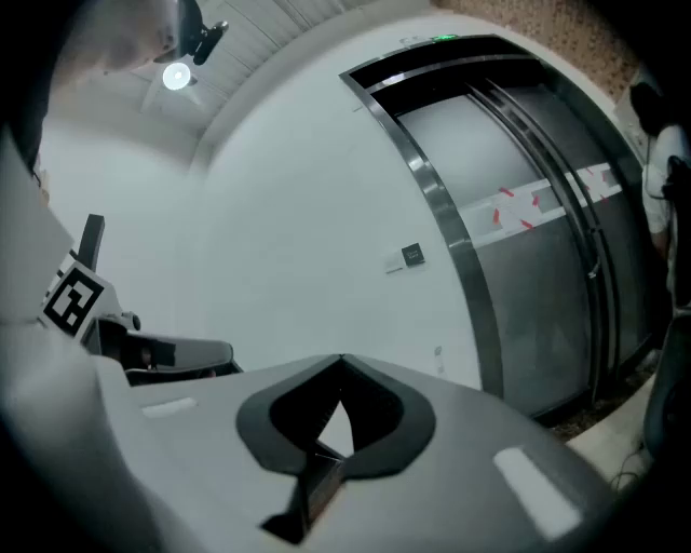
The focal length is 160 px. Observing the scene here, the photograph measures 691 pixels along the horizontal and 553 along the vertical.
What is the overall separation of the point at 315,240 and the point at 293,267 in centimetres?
23.4

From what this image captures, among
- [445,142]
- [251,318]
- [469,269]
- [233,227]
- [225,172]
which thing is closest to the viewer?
[469,269]

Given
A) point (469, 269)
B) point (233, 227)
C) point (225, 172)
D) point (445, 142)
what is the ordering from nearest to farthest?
point (469, 269)
point (445, 142)
point (233, 227)
point (225, 172)

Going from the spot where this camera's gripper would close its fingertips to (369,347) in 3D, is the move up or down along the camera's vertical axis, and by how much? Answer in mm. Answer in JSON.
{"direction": "down", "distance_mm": 308}

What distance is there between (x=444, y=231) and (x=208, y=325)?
2.48 m

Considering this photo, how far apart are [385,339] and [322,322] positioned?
1.192ft

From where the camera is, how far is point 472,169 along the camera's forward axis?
0.72 m

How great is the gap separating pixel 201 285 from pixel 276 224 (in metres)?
1.69

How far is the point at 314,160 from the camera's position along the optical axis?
39.95 inches

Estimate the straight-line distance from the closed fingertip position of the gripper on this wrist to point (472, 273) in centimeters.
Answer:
68.5

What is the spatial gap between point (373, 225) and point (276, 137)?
1.47 meters

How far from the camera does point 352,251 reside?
845 mm

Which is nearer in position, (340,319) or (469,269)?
(469,269)

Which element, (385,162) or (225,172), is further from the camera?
(225,172)

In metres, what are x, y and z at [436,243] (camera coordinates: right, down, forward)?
(0.402, -0.137, 0.665)

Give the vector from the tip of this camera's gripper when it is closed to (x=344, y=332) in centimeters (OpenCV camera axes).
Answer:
(-0.1, 25.1, 72.2)

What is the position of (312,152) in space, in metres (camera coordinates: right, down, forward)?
(-0.251, -0.901, 1.032)

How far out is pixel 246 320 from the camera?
1221 millimetres

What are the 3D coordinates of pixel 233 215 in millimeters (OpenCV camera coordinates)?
(-1168, -611, 1442)

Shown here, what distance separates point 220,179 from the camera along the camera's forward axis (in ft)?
5.91

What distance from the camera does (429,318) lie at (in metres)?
0.66

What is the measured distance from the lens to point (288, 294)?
1019 mm

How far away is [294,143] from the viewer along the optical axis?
1.14 m

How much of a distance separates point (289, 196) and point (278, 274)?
1.893 feet

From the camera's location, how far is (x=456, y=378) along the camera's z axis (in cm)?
56.8

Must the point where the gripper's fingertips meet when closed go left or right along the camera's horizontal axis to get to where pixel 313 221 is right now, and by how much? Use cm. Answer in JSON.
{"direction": "left", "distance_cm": 19.5}

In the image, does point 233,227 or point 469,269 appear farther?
point 233,227
